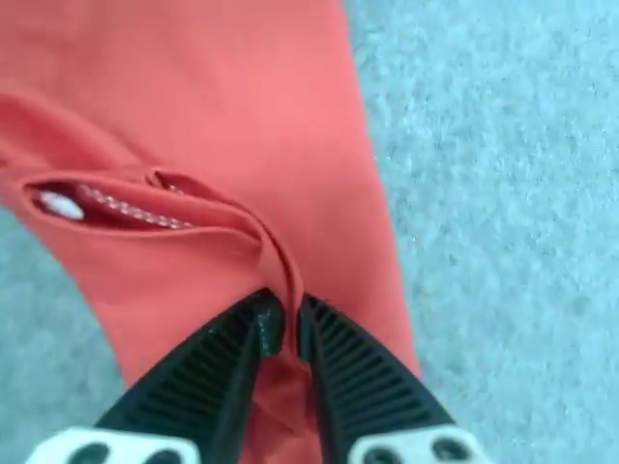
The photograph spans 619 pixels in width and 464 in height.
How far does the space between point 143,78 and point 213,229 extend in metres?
0.053

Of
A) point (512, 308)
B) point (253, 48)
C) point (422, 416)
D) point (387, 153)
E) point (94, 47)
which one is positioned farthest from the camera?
point (512, 308)

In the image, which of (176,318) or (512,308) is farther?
(512,308)

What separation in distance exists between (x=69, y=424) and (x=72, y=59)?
119mm

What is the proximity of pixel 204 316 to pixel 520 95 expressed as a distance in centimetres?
21.5

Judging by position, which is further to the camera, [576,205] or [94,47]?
[576,205]

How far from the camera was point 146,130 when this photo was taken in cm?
14.1

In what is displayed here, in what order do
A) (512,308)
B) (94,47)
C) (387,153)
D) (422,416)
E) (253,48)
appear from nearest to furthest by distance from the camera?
1. (422,416)
2. (94,47)
3. (253,48)
4. (387,153)
5. (512,308)

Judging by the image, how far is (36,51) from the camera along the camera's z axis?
126 mm

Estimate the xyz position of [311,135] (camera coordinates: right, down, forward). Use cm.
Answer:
(-0.3, -3.7, 16.7)

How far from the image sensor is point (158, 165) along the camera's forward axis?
14.2cm

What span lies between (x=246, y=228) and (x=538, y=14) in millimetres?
222

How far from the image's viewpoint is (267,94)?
15.8 cm

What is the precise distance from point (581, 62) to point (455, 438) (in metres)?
0.289

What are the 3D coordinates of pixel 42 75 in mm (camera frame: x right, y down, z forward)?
(-81, -46, 127)

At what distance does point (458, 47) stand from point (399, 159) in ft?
0.224

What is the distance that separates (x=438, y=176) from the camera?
225 millimetres

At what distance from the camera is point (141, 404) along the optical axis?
0.271 ft

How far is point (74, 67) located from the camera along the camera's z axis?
0.430 ft

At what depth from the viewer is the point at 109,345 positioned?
148mm

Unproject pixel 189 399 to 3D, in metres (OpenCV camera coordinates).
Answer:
(-0.026, 0.033, 0.086)

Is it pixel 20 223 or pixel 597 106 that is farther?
pixel 597 106

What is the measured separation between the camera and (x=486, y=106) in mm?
238
